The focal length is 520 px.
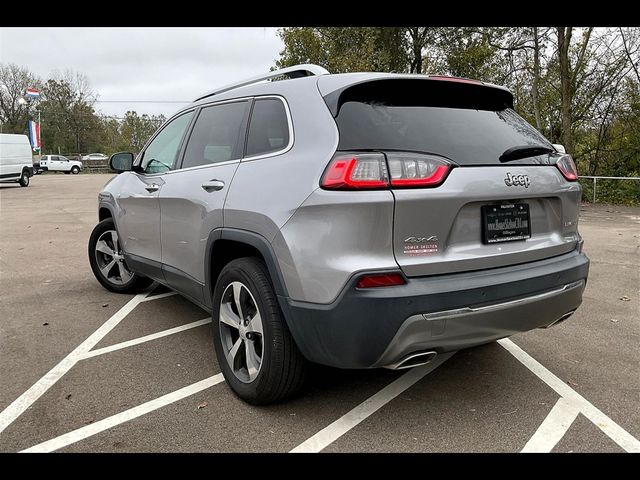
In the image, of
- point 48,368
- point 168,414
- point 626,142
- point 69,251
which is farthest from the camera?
point 626,142

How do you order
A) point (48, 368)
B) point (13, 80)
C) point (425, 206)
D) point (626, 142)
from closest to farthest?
point (425, 206), point (48, 368), point (626, 142), point (13, 80)

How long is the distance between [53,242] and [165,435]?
7.27 metres

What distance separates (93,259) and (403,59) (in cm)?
2132

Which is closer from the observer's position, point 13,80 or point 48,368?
point 48,368

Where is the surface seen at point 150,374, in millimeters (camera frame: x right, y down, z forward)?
(-1103, 875, 3412)

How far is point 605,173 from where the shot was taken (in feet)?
63.7

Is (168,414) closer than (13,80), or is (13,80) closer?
(168,414)

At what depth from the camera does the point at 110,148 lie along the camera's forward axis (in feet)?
228

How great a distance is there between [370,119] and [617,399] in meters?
2.16

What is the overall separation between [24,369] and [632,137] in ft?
65.9

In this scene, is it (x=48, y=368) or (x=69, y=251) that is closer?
(x=48, y=368)

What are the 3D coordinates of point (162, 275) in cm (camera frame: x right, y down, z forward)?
(-124, 28, 412)

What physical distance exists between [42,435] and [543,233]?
2819 mm

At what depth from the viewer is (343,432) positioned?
2680 millimetres

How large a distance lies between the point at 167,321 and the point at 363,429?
2.37 m

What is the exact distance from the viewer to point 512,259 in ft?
8.68

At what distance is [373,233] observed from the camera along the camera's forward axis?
234 centimetres

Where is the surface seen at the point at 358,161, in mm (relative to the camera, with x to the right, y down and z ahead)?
(176, -358, 2391)

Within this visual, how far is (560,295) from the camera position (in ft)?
9.12

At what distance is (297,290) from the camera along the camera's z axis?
8.20 feet

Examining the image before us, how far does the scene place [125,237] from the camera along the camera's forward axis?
483 centimetres

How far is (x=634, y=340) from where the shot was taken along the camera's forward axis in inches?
158
